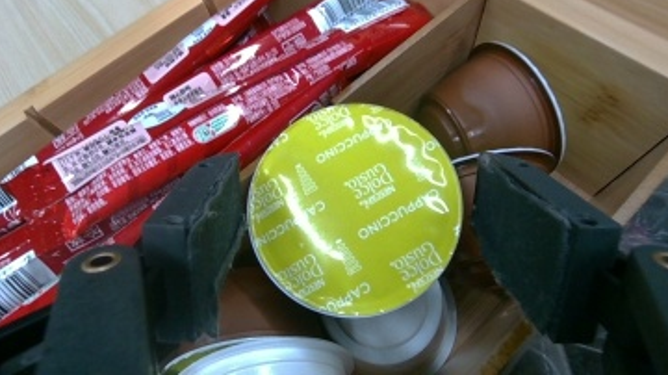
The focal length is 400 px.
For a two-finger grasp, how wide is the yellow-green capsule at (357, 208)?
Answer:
about 4.7 cm
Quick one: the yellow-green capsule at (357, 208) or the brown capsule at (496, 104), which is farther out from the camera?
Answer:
the brown capsule
